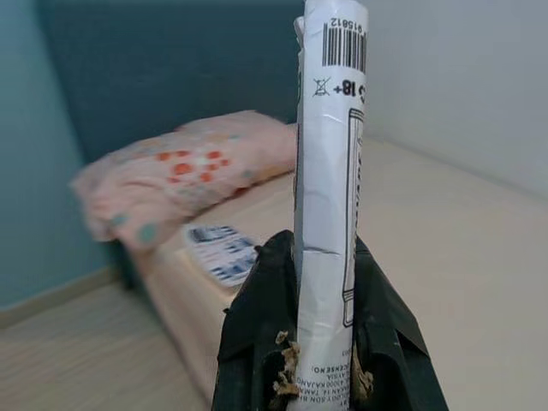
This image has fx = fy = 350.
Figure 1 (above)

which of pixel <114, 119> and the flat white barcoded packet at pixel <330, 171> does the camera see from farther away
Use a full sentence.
As for pixel <114, 119> and the flat white barcoded packet at pixel <330, 171>, the farther away is pixel <114, 119>.
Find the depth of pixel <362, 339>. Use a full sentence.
Pixel <362, 339> has a depth from the camera of 63 millimetres.
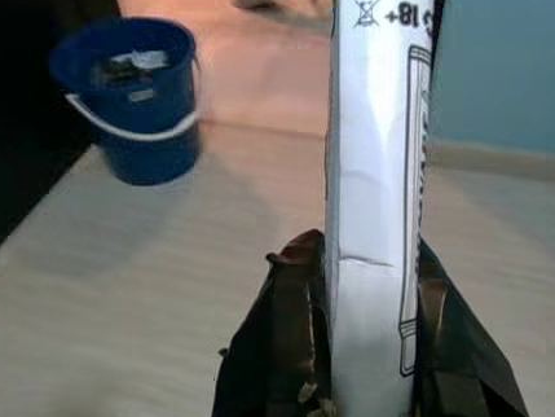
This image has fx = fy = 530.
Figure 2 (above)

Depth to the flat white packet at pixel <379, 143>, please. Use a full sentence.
The camera sees the flat white packet at pixel <379, 143> at a depth of 66 millimetres.
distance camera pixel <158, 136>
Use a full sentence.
The estimated depth of pixel <158, 136> from the camera is 1079 millimetres.
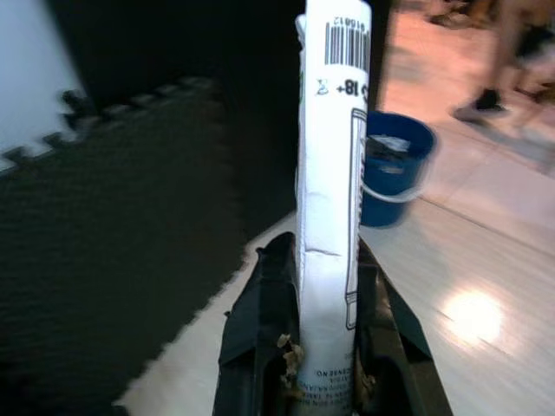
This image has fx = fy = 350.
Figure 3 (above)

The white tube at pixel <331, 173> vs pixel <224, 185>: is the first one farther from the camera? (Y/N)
N
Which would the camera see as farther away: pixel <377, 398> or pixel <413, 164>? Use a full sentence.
Of pixel <377, 398> and pixel <413, 164>, the one farther from the camera is pixel <413, 164>.
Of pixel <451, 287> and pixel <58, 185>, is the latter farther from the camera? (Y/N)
N
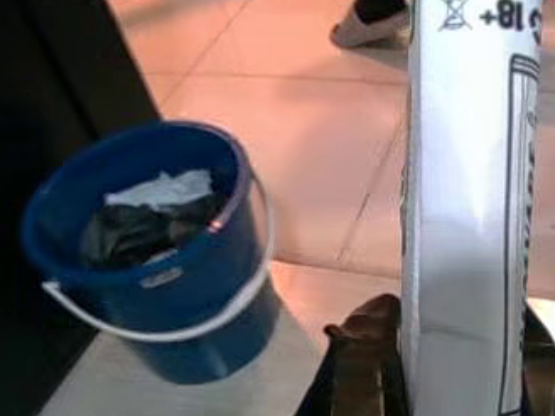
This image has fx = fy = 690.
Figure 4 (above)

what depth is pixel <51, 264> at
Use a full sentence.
Pixel <51, 264> is at a depth of 831 millimetres.
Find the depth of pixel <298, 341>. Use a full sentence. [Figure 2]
Looking through the camera, pixel <298, 341> is about 65 millimetres away.
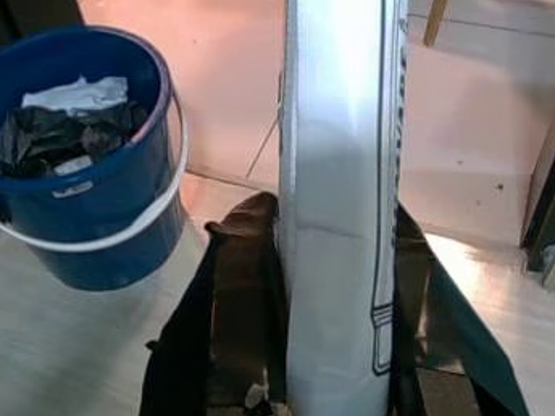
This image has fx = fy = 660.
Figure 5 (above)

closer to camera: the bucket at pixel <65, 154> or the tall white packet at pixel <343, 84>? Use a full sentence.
Of the bucket at pixel <65, 154> and the tall white packet at pixel <343, 84>, nearest the camera position is the tall white packet.
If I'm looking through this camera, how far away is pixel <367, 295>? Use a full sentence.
Relative to the camera, pixel <367, 295> sits at a depth of 69 millimetres.
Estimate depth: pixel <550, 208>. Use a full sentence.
From where the picture was taken, pixel <550, 208> is about 819 millimetres away.
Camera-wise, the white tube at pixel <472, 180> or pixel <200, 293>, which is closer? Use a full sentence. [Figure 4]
Between the white tube at pixel <472, 180> and pixel <200, 293>, the one closer to the camera is the white tube at pixel <472, 180>.
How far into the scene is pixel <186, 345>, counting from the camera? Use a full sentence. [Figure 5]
The depth of pixel <186, 345> is 64 millimetres.
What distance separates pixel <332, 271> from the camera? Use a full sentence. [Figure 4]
From the look of it, pixel <332, 271> is 1085 millimetres from the camera.
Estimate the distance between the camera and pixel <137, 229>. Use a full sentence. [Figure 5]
The distance between the lens and pixel <137, 229> is 824 millimetres.
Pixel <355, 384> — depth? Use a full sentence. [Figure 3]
From the lens, pixel <355, 384> is about 67 millimetres away.
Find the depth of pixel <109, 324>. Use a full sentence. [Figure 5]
The image puts pixel <109, 324> at a depth of 911 millimetres.
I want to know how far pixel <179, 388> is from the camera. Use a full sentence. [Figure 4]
The camera sees pixel <179, 388> at a depth of 998 millimetres.
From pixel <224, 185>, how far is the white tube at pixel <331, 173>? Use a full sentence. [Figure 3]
The white tube at pixel <331, 173> lies at a distance from pixel <224, 185> of about 795 millimetres.
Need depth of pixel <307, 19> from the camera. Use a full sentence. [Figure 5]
The distance from the camera to pixel <307, 19> is 65 millimetres.
